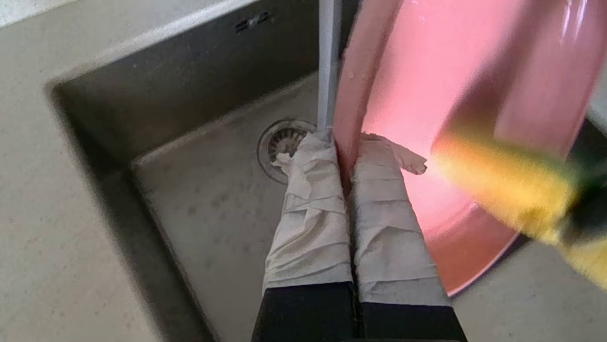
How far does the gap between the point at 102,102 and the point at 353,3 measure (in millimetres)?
373

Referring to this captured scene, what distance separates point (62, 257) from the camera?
348mm

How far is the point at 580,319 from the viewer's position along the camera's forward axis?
0.35 meters

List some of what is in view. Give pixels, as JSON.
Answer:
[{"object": "plate", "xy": [480, 60]}]

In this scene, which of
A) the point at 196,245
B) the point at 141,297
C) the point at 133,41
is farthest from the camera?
the point at 196,245

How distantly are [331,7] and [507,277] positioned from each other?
41.8 centimetres

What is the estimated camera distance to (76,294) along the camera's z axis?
1.106 feet

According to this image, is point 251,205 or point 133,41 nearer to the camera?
point 133,41

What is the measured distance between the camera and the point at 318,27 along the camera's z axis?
0.60 meters

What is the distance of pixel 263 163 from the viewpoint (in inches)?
24.96

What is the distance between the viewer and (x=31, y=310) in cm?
32.8

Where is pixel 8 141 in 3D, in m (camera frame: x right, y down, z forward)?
(-0.283, -0.028, 0.385)

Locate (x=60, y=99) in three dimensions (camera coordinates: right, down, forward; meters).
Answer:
(-0.262, -0.077, 0.433)

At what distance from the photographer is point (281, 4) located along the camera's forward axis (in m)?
0.53

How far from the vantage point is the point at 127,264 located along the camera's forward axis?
35.5cm

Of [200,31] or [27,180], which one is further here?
[200,31]

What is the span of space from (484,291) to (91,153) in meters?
0.42

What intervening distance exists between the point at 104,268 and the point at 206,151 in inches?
12.06
